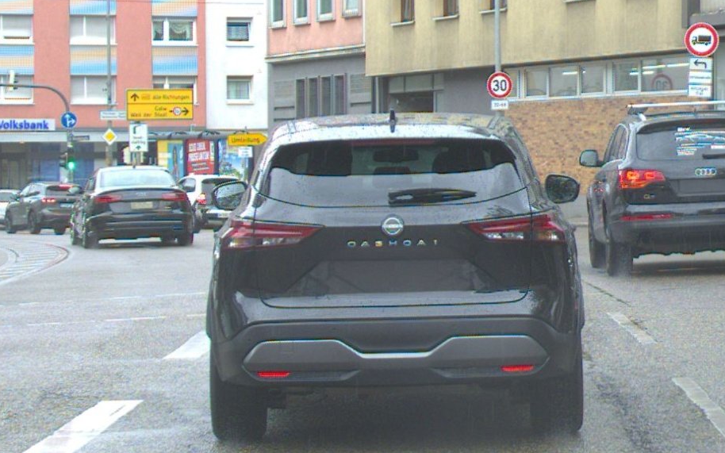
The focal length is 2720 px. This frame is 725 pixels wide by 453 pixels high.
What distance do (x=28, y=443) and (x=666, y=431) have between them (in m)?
3.22

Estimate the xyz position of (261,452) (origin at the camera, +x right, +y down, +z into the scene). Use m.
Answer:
(-0.47, 1.05, 12.74)

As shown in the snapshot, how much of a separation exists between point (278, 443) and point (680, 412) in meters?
2.88

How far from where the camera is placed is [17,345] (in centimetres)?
2069

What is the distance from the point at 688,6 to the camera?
5593cm

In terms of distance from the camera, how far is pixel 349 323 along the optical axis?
12.4 meters

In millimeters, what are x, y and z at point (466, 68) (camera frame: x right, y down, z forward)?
(2670, -4069, 70338)

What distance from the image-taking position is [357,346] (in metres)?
12.3

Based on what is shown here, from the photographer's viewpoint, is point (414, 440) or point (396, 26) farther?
point (396, 26)

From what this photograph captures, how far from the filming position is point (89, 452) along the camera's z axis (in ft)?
40.6

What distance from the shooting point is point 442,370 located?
12.3m

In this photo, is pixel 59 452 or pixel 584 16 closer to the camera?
pixel 59 452

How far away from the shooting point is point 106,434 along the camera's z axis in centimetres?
1436

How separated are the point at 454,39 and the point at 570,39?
7752 mm

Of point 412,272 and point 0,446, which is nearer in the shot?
point 412,272

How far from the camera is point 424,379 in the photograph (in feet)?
40.4

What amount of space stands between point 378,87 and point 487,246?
64797mm

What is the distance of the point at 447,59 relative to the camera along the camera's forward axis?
6983 centimetres

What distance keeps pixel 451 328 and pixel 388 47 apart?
62958 millimetres

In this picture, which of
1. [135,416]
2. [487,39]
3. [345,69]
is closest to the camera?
[135,416]

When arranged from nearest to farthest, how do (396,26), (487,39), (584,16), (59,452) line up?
(59,452)
(584,16)
(487,39)
(396,26)

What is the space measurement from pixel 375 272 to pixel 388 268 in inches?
2.5

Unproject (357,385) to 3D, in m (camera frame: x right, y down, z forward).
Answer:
(-0.02, 0.72, 12.34)
